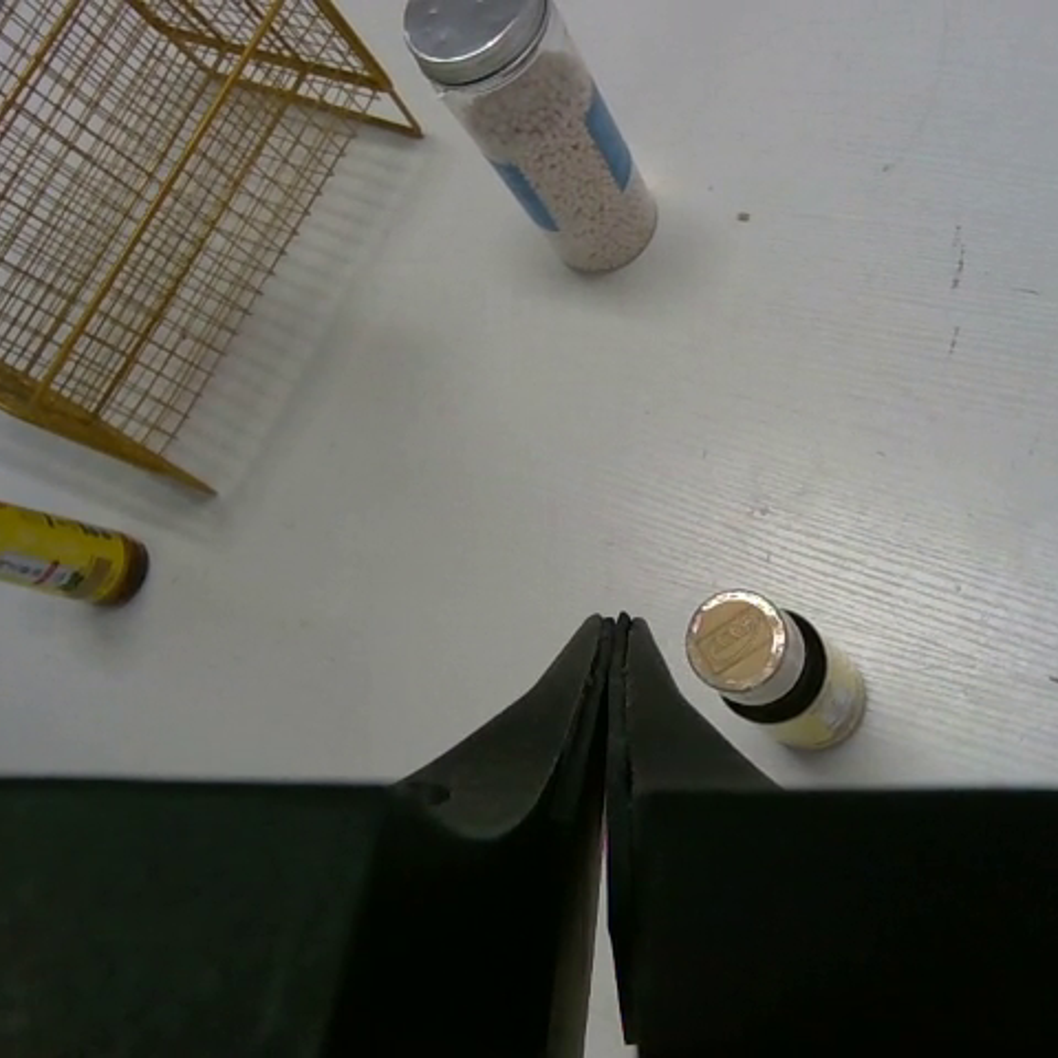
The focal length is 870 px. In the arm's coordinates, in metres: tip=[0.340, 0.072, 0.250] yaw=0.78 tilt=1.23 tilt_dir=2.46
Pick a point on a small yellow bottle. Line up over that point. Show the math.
Small yellow bottle: pixel (776, 671)
Going straight down, the gripper lands at: (756, 722)
Error right in the image ≈ 0.013 m
Error up in the image ≈ 0.009 m
Image right, in the arm's axes = (cos(yaw), sin(yaw)) = (cos(0.78), sin(0.78)) = (0.711, 0.703)
Image up, in the arm's axes = (-sin(yaw), cos(yaw)) = (-0.703, 0.711)
Move = error right × image right + error up × image up = 0.013 × (0.711, 0.703) + 0.009 × (-0.703, 0.711) = (0.003, 0.016) m
Goal = tip + move = (0.340, 0.072) + (0.003, 0.016) = (0.343, 0.088) m
Distance to move = √(0.003² + 0.016²) = 0.016 m
Lined up already (within 0.02 m)? 0.016 < 0.02, so yes
